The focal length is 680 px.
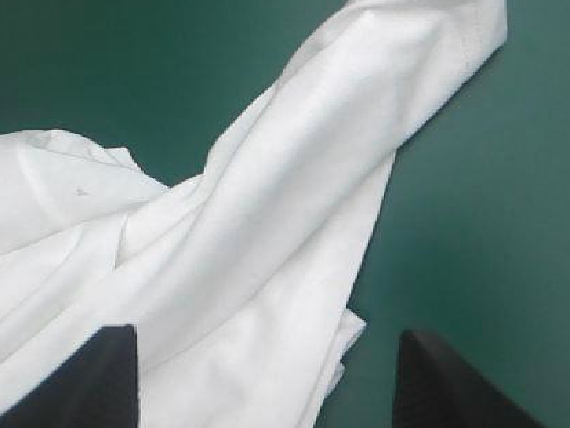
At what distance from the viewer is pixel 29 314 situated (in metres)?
0.331

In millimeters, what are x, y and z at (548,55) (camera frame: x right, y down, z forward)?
(110, -66, 291)

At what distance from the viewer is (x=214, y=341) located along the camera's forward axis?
312 millimetres

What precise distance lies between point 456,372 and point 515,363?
20.4 cm

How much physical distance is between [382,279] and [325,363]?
4.5 centimetres

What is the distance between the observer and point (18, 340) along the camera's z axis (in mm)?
333

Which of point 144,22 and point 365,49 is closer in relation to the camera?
point 365,49

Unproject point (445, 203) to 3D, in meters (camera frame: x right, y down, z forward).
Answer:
(0.069, -0.005, 0.297)

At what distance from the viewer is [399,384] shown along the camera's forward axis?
119mm

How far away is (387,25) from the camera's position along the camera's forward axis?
0.267m

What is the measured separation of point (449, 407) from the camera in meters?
0.094

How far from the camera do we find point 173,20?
1.069 ft

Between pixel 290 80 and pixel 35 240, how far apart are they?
0.150m

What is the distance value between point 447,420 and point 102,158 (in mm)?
266

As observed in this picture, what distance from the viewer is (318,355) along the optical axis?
11.80 inches

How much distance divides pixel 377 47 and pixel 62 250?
0.585 ft

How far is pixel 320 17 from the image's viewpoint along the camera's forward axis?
31.1 cm

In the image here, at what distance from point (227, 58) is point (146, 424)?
175mm

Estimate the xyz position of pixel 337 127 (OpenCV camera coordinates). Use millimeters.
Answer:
(22, -36, 282)

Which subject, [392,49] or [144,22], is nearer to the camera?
[392,49]
